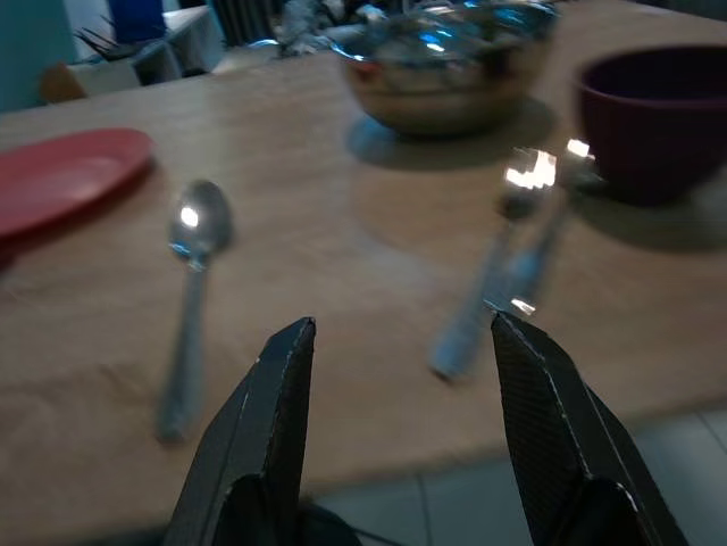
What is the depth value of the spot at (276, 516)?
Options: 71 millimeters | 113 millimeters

71 millimeters

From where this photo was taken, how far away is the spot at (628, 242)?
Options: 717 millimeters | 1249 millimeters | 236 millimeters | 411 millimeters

236 millimeters

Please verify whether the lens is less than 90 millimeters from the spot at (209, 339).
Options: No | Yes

No

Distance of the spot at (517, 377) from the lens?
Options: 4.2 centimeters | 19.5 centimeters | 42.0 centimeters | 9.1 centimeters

9.1 centimeters

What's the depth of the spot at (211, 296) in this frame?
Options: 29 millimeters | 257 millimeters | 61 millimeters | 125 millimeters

257 millimeters

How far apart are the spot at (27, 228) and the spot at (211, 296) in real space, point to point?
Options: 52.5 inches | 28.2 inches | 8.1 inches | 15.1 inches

8.1 inches

